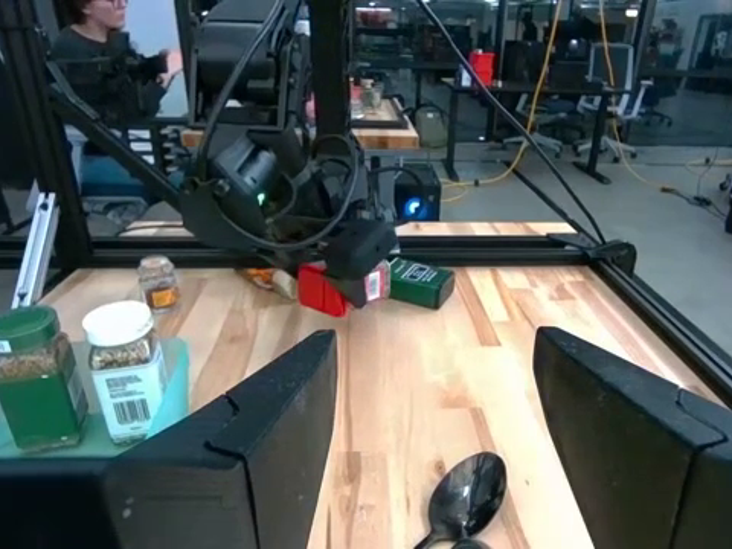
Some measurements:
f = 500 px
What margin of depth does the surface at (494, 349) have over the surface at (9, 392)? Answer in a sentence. Relative to the surface at (9, 392), the surface at (494, 349) is further back by 15.9 cm.
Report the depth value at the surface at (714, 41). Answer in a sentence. The surface at (714, 41) appears at a camera distance of 419.0 cm.
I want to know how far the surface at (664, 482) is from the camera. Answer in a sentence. The distance between the lens and the surface at (664, 482) is 6.2 cm.
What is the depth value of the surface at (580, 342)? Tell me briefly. The depth of the surface at (580, 342) is 9.3 cm.
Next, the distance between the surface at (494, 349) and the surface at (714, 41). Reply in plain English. Straight-line distance, the surface at (494, 349) to the surface at (714, 41): 519.2 cm.
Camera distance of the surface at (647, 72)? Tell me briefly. The camera depth at the surface at (647, 72) is 434.6 cm.
